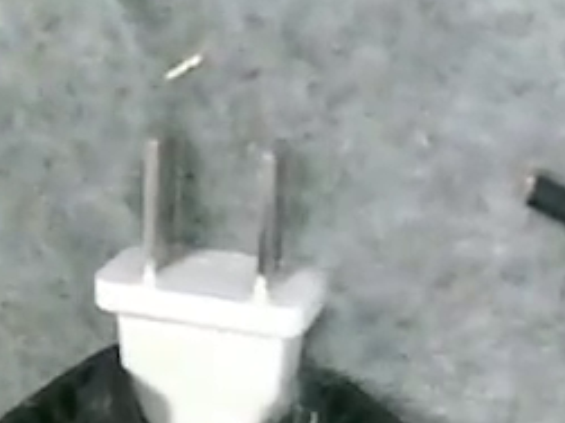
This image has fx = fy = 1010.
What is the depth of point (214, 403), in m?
0.112
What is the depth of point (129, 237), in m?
0.120
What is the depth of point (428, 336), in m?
0.116
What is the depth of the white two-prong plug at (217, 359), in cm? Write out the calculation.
True size ≈ 2.1 cm
Opposite edges: (117, 331), (297, 381)
Size in pixels = √((297 − 117)² + (381 − 331)²) = 187 px
Depth = focal length × true size / size in pixels = 1010 × 2.1 / 187 = 11.3 cm
